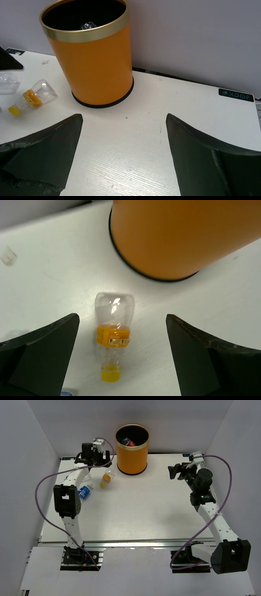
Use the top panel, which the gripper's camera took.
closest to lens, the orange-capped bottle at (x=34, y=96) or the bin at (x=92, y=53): The bin
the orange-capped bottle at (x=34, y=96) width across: 2.5in
